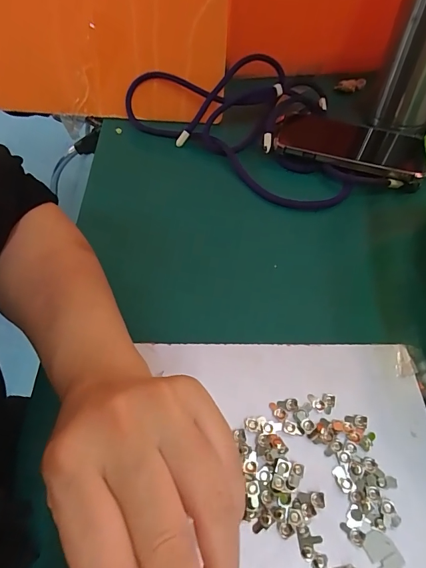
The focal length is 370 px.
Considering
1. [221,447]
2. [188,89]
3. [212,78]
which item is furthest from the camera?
[212,78]

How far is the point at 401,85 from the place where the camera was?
1.436ft

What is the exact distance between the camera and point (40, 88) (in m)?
0.474

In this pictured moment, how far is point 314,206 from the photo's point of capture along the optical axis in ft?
1.294

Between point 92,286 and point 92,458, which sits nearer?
point 92,458

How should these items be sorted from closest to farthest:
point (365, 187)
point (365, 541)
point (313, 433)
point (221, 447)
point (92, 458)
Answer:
1. point (92, 458)
2. point (221, 447)
3. point (365, 541)
4. point (313, 433)
5. point (365, 187)

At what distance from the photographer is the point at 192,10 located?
1.376 feet

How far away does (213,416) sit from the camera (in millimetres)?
163

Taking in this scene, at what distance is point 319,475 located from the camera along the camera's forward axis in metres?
0.228

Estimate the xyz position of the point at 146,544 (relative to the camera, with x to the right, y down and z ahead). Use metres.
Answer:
(-0.022, 0.085, 0.121)

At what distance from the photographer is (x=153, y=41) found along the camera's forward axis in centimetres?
46.0

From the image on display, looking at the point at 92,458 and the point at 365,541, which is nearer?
the point at 92,458

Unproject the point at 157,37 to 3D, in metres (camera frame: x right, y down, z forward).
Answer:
(-0.067, -0.298, 0.454)

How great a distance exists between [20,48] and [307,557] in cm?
58.1

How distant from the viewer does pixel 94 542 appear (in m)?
0.118

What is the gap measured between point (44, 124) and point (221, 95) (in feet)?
2.634

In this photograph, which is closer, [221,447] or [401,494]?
[221,447]

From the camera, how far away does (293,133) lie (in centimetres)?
48.7

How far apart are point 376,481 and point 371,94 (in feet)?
1.609

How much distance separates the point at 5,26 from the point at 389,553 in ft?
2.036

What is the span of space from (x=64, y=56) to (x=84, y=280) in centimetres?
34.6

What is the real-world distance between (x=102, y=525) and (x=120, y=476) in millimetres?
15

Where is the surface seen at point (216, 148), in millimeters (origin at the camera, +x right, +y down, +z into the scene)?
(4, -161, 447)
